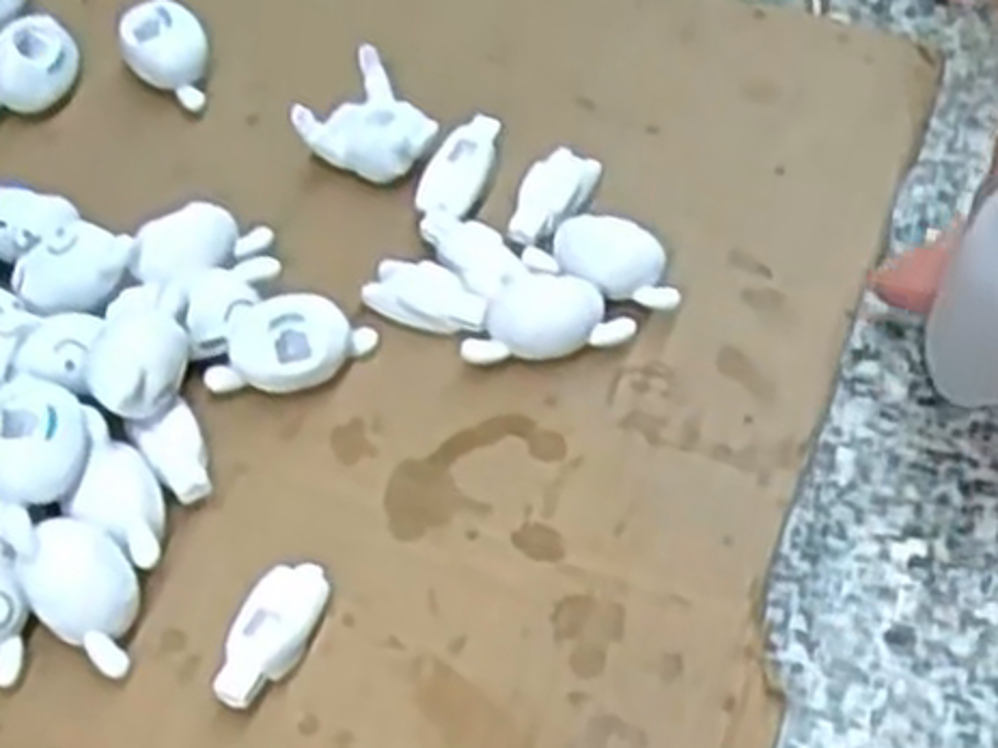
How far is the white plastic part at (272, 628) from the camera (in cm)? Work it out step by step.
Endpoints: (309, 562), (230, 710)
True size ≈ 3.1 cm
Size in pixels = √((309 - 230)² + (710 - 562)²) = 168 px
Focal length ≈ 1530 px
Distance from the camera = focal length × true size / size in pixels = 1530 × 3.1 / 168 = 28.2 cm
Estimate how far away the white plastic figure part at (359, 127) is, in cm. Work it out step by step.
Endpoints: (357, 49), (437, 139)
True size ≈ 2.7 cm
Size in pixels = √((437 - 357)² + (139 - 49)²) = 120 px
Distance from the camera = focal length × true size / size in pixels = 1530 × 2.7 / 120 = 34.4 cm
